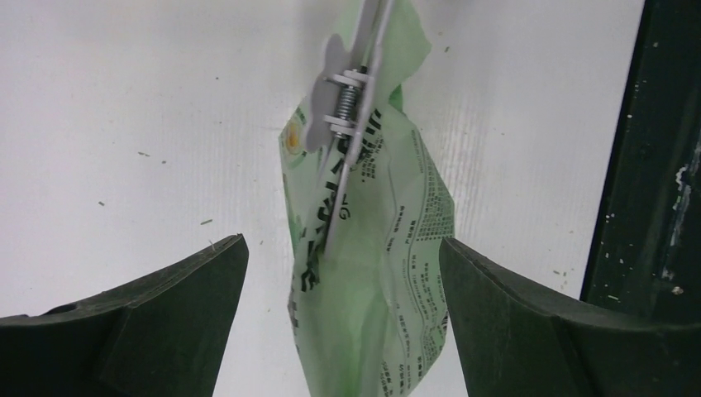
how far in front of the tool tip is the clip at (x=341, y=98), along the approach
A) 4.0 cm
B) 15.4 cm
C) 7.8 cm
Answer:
A)
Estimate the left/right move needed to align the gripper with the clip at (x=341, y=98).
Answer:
Left: 0.1 cm
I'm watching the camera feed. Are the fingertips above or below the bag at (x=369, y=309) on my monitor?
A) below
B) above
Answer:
B)
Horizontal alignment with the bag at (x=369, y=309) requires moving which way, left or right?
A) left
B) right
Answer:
B)
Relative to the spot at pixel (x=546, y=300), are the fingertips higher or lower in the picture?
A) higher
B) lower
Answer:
A)
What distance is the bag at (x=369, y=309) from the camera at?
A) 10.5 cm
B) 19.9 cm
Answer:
B)
